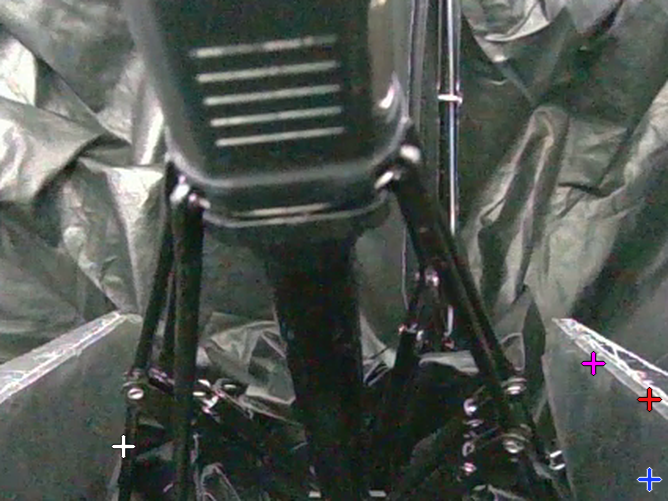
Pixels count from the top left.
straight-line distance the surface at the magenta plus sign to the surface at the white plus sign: 10 centimetres
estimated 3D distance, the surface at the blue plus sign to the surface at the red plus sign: 1 centimetre
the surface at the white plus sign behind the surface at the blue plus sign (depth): 5 centimetres
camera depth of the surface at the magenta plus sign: 12 centimetres
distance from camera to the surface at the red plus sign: 9 centimetres
